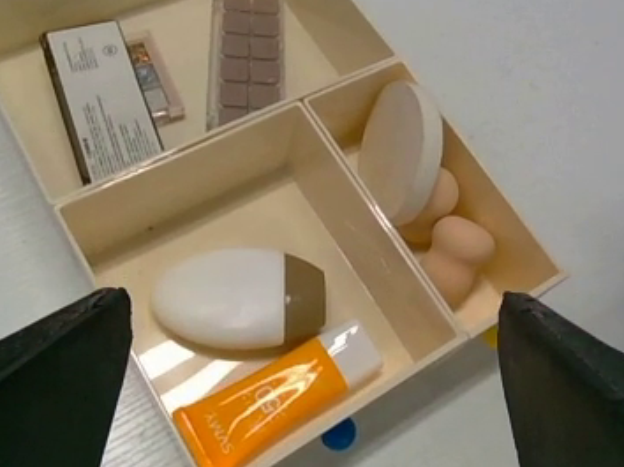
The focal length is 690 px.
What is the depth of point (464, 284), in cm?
41.8
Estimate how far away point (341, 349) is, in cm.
39.6
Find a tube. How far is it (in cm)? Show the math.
Location: (237, 422)
Endpoints: (190, 452), (375, 350)
Size in the image = sqrt((375 - 190)^2 + (452 - 350)^2) = 211 px
Actual size: about 11.6 cm
Distance = focal length * actual size / size in the image = 690 * 11.6 / 211 = 37.9 cm
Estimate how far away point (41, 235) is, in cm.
41.5
